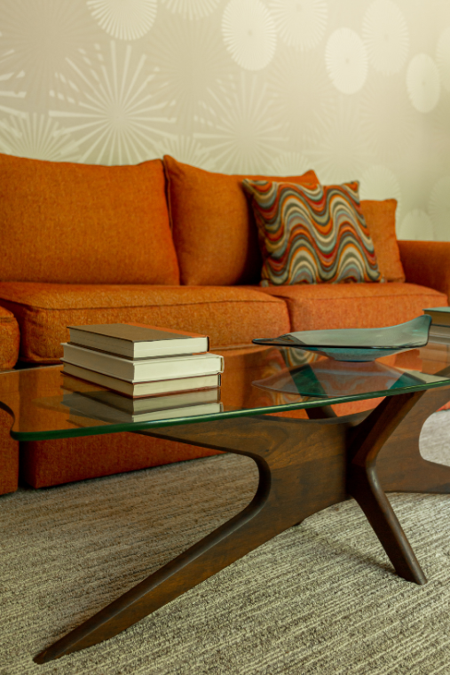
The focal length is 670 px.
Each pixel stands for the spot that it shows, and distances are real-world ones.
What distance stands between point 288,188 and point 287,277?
40 centimetres

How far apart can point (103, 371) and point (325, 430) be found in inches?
18.1

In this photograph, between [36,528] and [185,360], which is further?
[36,528]

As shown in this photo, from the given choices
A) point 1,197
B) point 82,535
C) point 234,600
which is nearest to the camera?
point 234,600

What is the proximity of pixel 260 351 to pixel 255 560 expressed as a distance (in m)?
0.45

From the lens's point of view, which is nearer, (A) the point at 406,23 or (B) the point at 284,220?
(B) the point at 284,220

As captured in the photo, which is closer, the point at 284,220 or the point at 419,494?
the point at 419,494

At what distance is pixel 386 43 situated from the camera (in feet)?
12.9

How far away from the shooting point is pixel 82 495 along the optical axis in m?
1.74

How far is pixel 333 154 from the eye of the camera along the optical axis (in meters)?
3.75

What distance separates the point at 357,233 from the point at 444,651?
79.9 inches

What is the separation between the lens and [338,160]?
3785 mm

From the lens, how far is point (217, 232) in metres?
2.71

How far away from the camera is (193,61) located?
10.3ft

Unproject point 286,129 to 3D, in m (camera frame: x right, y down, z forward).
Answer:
(0.33, -1.11, 3.53)

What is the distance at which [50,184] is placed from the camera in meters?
2.33

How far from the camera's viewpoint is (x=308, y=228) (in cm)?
273

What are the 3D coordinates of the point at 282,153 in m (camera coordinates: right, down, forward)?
(0.31, -0.99, 3.54)

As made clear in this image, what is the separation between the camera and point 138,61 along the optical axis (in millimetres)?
2942

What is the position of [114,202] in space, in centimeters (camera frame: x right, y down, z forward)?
(-41, -50, 247)

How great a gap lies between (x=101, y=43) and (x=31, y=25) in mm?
314

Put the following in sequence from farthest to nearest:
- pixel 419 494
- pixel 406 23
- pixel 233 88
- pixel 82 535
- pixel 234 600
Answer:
pixel 406 23 → pixel 233 88 → pixel 419 494 → pixel 82 535 → pixel 234 600

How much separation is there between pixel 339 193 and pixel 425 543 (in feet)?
5.90
